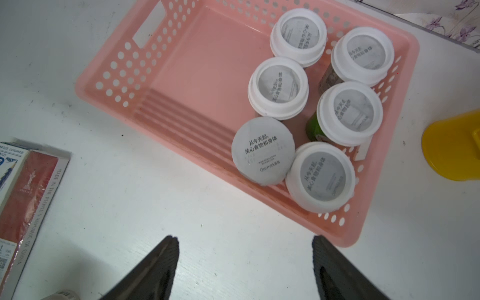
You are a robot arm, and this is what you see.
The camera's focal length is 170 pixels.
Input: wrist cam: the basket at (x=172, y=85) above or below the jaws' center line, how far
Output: 5.1 cm up
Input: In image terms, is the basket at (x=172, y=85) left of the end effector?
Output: yes
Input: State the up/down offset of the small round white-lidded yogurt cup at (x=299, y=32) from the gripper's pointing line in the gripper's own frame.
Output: 11.6 cm up
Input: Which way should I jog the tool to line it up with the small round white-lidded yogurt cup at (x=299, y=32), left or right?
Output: right
